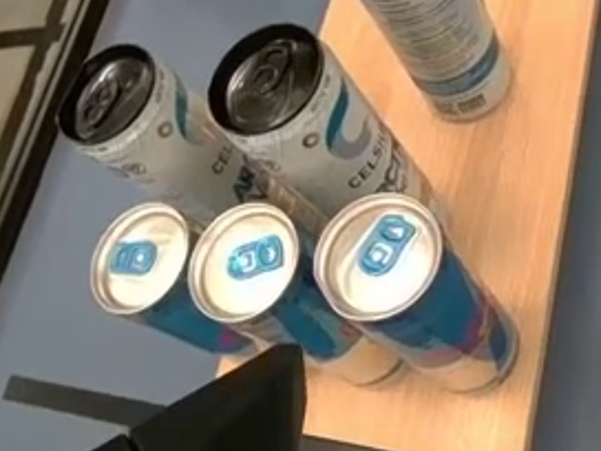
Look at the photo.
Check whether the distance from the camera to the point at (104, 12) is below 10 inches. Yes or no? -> no
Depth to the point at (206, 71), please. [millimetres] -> Roughly 615 millimetres.
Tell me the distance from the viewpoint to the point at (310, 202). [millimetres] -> Roughly 318 millimetres from the viewpoint.
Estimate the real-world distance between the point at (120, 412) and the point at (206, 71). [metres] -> ~0.340 metres
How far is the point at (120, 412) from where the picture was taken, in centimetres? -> 35.1 centimetres, roughly.
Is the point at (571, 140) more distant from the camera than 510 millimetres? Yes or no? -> no
